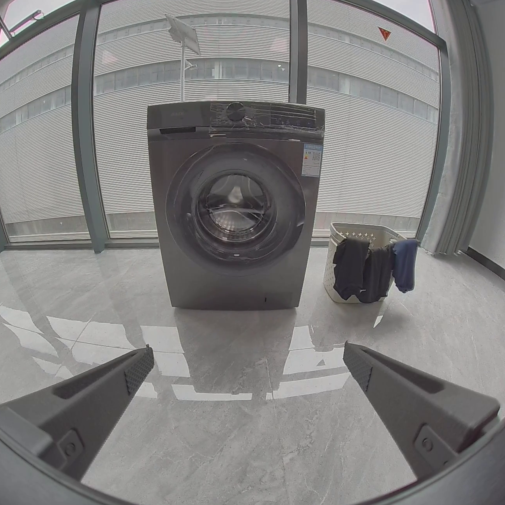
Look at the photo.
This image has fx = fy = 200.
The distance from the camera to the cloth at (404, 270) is 78.1 cm.
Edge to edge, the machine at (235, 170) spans 57.6 cm.
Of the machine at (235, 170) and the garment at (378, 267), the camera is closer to the machine.
